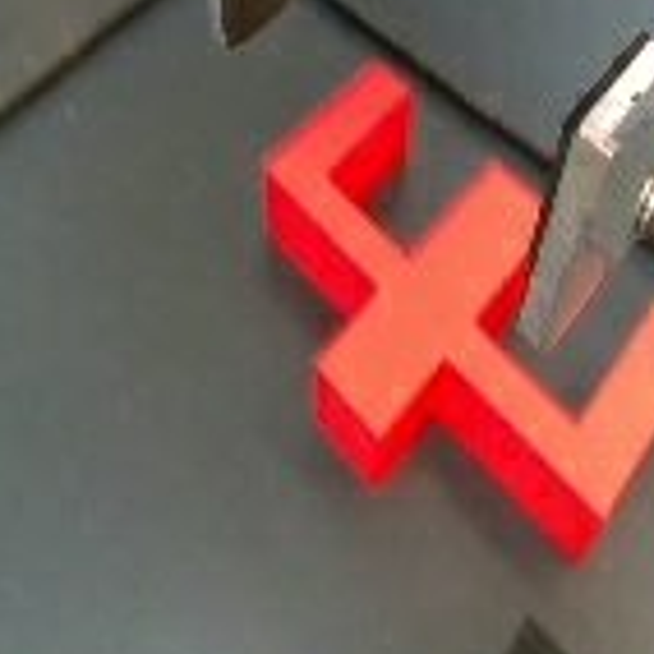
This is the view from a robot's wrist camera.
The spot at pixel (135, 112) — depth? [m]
0.33
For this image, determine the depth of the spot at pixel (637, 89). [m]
0.11
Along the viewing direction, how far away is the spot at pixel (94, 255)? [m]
0.30
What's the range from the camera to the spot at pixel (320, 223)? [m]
0.27
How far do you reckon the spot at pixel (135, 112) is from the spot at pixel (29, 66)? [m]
0.05
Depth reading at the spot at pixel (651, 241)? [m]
0.30
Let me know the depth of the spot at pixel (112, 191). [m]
0.31
